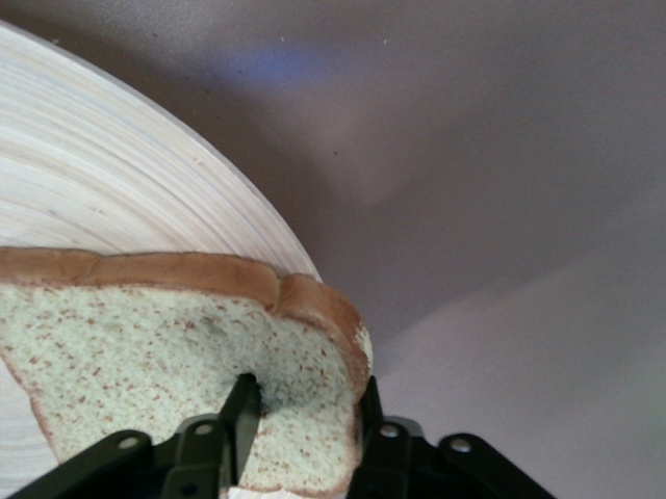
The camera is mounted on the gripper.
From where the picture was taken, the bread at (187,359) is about 13.8 cm away.
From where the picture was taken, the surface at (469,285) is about 19.3 cm away.
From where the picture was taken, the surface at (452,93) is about 15.3 cm away.
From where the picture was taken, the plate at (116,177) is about 12.2 cm away.
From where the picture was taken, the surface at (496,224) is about 18.0 cm away.
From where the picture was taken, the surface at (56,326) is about 13.5 cm away.
